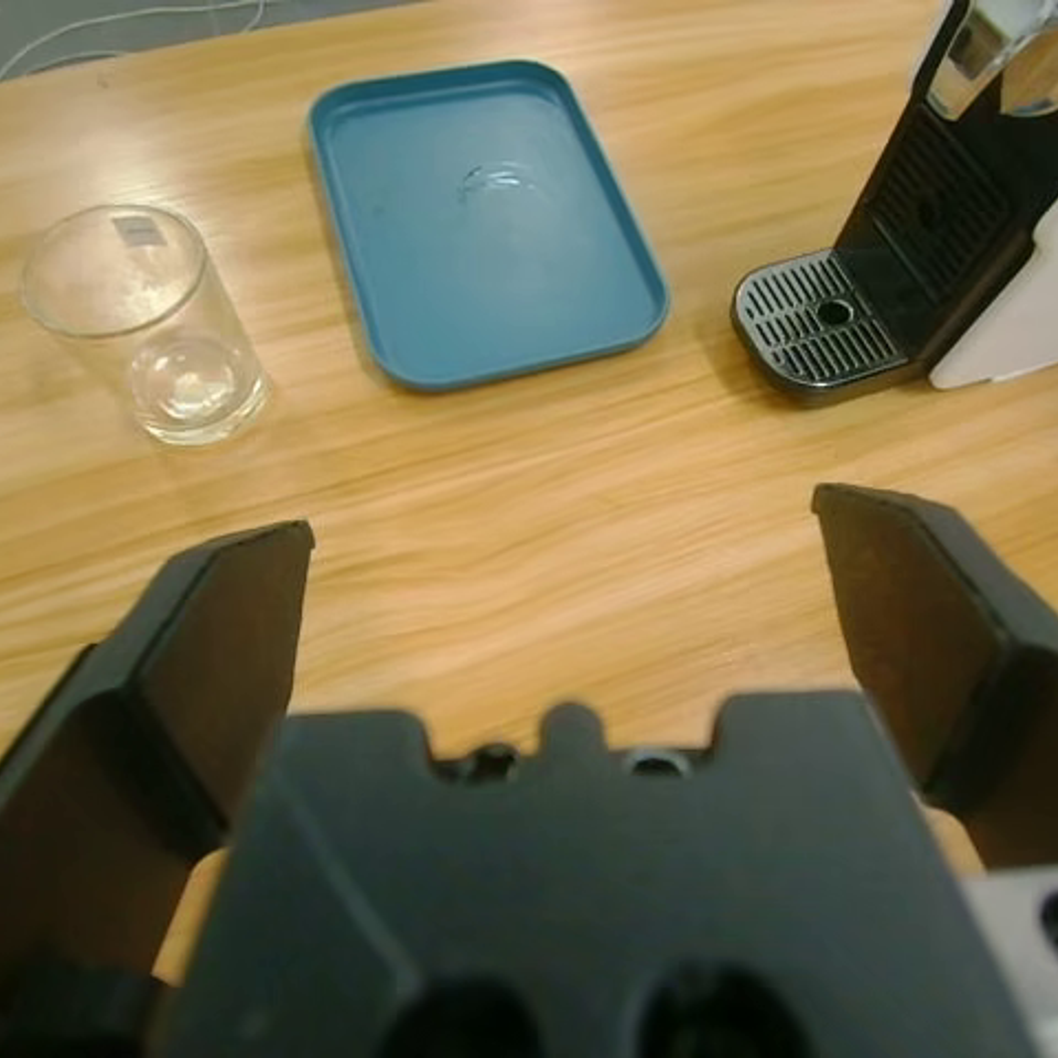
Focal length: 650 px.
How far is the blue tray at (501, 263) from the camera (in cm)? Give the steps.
Actual span: about 16.9 cm
Opposite edges: (347, 255), (615, 181)
Span in pixels = sqrt((615 - 347)^2 + (255 - 181)^2) = 278 px
Distance = focal length * actual span / span in pixels = 650 * 16.9 / 278 = 39.5 cm
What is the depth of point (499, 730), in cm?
28.7
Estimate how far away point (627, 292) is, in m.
0.377
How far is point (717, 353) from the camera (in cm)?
36.9
